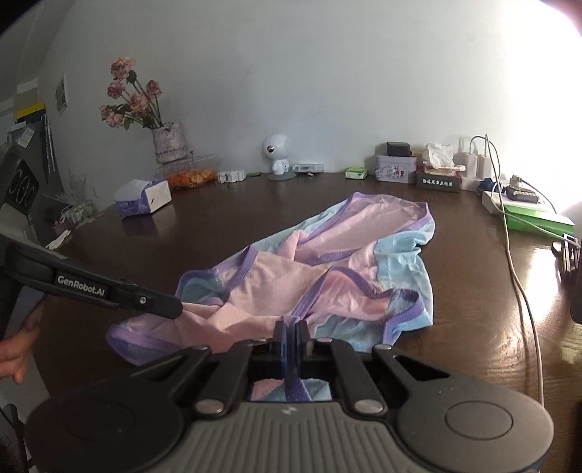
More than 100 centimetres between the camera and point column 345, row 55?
no
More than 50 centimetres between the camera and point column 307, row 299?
no
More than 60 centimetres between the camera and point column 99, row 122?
yes
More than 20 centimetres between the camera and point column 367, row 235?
yes
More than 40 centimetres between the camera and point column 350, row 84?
yes
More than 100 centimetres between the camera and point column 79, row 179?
yes
